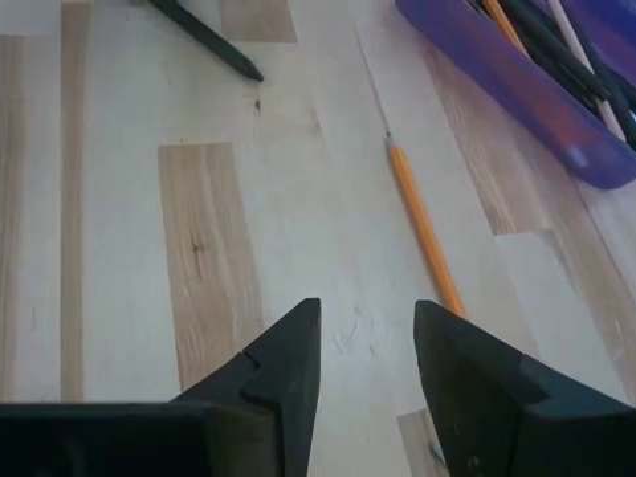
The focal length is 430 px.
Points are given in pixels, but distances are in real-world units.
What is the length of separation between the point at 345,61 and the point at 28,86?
0.18 metres

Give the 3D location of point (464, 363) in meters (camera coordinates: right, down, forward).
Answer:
(0.026, 0.022, 0.075)

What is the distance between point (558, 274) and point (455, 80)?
5.77 inches

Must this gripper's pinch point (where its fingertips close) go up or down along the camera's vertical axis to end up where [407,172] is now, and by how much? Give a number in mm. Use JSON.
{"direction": "up", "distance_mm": 57}

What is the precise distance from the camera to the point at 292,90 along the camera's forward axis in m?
0.26

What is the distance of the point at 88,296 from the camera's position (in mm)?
186

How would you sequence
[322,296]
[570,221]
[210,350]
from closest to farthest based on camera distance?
[210,350]
[322,296]
[570,221]

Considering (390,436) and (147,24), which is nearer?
(390,436)

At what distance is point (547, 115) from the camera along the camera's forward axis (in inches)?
10.58

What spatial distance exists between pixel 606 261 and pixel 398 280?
0.14 m

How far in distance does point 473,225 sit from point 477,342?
0.593 feet

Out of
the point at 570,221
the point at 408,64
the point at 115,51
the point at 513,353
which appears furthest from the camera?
the point at 408,64

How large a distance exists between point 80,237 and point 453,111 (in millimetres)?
230

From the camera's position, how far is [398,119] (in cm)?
26.8

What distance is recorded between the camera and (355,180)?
242 millimetres

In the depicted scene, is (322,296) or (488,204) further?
(488,204)

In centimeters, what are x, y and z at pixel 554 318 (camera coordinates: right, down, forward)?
(13.1, 4.4, 23.3)

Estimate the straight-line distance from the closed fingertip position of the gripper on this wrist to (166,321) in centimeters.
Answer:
11.4

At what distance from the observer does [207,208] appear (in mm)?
215

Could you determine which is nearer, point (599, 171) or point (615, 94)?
point (599, 171)

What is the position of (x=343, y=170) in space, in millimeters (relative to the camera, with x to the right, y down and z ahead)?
(15, -38, 243)

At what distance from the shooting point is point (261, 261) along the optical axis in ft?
0.69

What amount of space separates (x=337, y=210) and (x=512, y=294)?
0.350 ft

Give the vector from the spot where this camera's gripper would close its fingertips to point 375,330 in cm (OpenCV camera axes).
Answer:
(1.5, 2.5, 9.9)

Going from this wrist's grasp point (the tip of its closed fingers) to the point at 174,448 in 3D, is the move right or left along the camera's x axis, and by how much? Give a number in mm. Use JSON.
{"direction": "left", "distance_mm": 25}

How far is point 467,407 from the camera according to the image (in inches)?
2.95

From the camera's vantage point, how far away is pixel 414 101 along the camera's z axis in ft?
0.91
